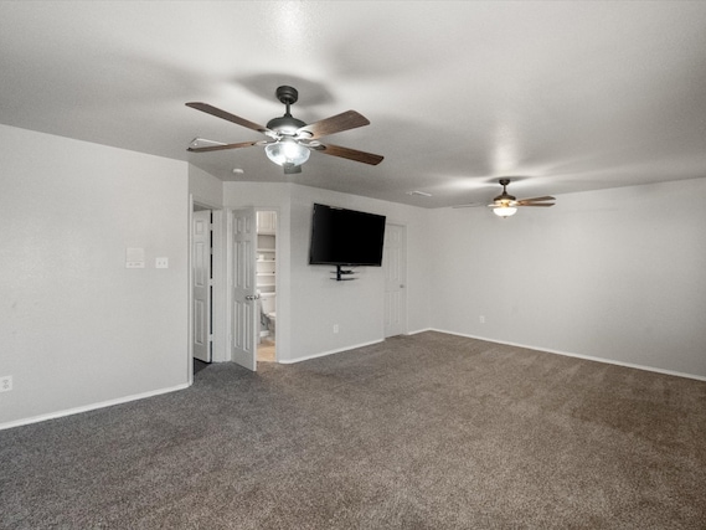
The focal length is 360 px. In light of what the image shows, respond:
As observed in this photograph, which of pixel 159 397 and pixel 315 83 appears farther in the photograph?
pixel 159 397

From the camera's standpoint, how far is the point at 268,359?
5.06 m

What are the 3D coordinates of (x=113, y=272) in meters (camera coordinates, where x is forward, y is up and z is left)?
(3.45, -0.07, 2.27)

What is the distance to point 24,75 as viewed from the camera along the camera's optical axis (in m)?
2.06

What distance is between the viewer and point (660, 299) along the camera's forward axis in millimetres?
4470

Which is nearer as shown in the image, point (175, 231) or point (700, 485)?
point (700, 485)

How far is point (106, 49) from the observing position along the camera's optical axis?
1.79 metres

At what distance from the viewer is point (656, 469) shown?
7.83 ft

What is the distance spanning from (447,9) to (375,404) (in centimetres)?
315

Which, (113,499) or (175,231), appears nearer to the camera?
(113,499)

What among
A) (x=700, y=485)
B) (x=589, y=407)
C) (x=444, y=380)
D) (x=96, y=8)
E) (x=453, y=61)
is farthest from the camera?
(x=444, y=380)

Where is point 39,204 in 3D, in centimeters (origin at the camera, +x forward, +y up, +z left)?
(307, 51, 264)

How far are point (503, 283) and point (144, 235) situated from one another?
5.22 metres

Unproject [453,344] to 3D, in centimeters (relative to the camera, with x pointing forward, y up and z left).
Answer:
(591, -132, -167)

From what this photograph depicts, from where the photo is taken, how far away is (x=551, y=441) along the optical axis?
2.77 m

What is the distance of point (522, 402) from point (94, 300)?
165 inches

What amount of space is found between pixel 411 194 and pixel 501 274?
6.89 feet

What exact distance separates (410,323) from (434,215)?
84.2 inches

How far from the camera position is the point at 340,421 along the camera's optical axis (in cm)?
312

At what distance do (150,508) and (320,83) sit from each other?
8.52 ft

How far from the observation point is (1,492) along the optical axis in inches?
85.9

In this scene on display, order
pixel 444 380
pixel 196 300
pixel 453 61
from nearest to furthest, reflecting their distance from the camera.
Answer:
pixel 453 61 < pixel 444 380 < pixel 196 300

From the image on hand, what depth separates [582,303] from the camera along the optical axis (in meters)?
5.11
